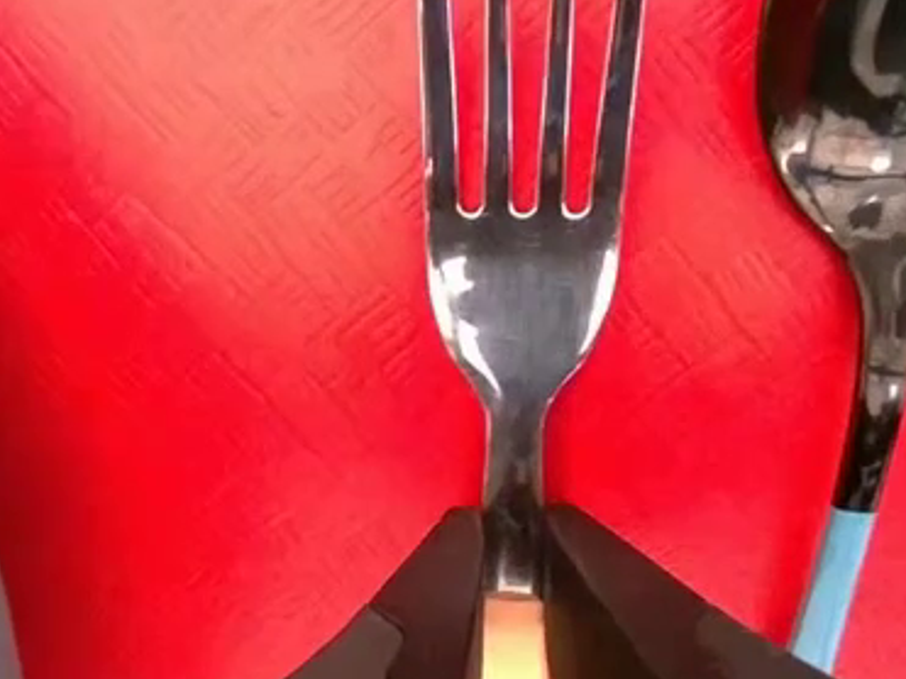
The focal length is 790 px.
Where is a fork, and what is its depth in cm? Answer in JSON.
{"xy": [521, 272], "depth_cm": 9.7}
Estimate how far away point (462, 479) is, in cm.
10.7
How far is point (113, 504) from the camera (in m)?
0.12
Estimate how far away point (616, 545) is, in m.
0.09
